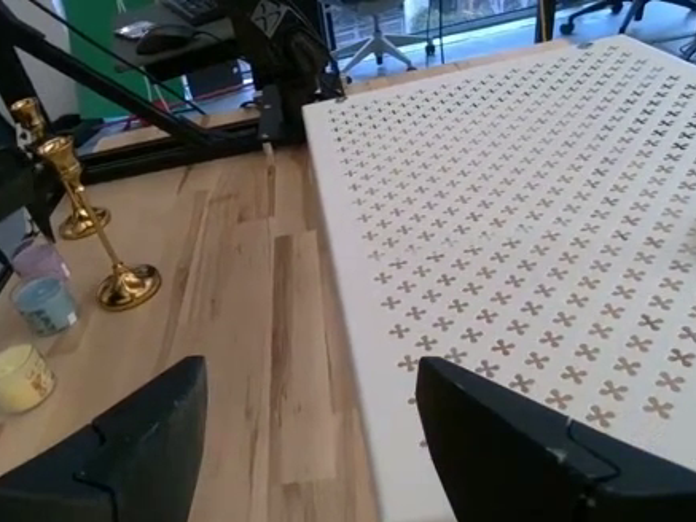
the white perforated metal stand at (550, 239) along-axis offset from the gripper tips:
11 cm
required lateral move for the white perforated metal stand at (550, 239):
Right
